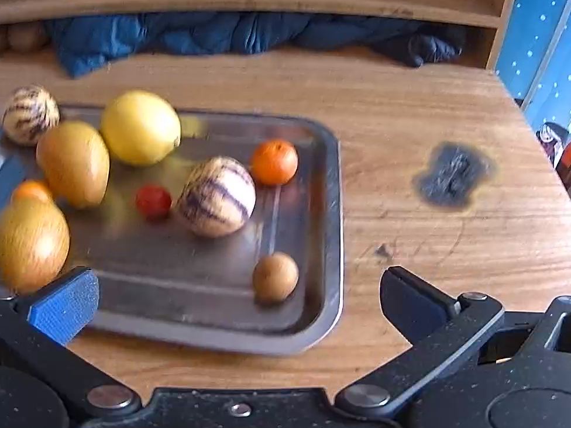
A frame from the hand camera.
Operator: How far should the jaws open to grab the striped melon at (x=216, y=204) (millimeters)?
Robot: About 45 millimeters.
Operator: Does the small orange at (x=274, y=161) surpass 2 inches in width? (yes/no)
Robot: No
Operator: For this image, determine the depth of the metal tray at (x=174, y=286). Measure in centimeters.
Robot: 26.7 centimeters from the camera.
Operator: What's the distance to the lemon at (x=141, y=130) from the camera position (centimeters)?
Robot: Somewhere near 31.2 centimeters.
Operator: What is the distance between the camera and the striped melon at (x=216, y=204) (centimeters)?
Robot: Around 26.3 centimeters.
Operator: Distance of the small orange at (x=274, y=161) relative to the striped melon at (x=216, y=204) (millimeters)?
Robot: approx 67 millimeters
